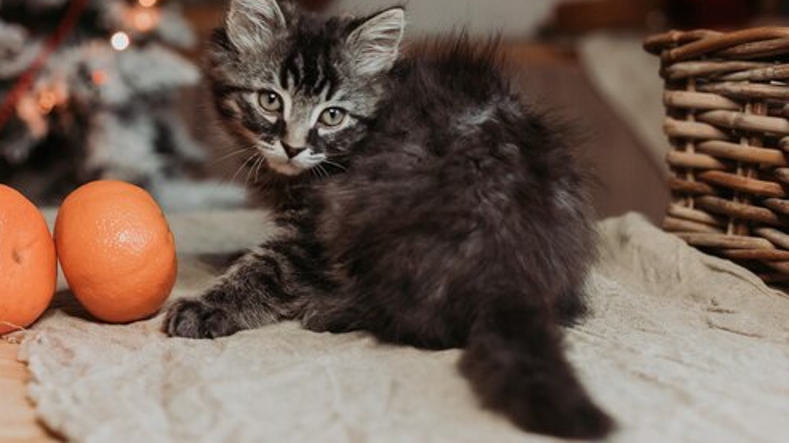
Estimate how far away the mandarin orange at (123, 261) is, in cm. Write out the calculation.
Endpoints: (115, 180), (115, 323)
Real size ≈ 16.0 cm
Size in pixels = 323 - 180 = 143 px
Focal length ≈ 980 px
Distance from the camera = focal length × real size / size in pixels = 980 × 16.0 / 143 = 109.7 cm
